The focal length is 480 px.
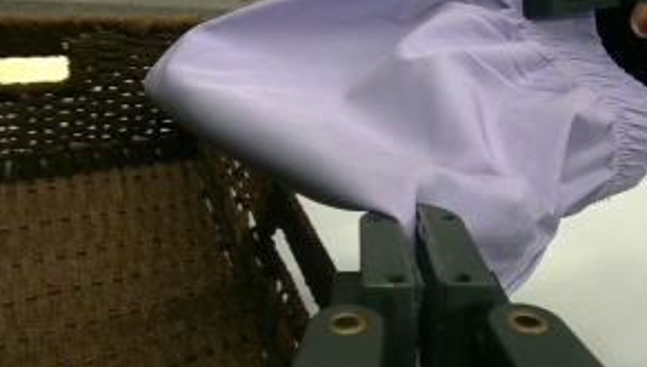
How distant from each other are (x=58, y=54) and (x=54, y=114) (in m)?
0.052

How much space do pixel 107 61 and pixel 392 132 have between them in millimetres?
252

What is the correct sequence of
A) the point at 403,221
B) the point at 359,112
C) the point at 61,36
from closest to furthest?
1. the point at 403,221
2. the point at 359,112
3. the point at 61,36

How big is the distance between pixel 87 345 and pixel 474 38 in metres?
0.276

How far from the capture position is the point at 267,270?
0.306 meters

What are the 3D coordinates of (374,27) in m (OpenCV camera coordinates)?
(0.020, -0.061, 0.190)

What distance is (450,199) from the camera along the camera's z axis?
0.433 feet

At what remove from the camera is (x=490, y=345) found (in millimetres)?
66

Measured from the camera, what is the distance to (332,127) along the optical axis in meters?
0.144

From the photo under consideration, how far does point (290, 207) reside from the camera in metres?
0.276

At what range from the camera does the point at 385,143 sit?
14.9cm

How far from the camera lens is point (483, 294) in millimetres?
76

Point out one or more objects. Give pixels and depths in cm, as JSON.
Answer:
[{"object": "basket", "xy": [38, 312], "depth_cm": 30.1}, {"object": "cloth", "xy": [419, 112], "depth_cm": 15.9}, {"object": "fabric", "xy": [434, 143], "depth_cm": 15.3}]

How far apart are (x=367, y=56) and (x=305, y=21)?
0.085 feet

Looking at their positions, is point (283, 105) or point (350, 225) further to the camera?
point (350, 225)

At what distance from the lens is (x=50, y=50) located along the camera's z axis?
312 millimetres

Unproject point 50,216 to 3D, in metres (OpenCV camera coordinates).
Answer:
(-0.186, 0.023, 0.343)

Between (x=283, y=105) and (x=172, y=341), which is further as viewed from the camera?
(x=172, y=341)
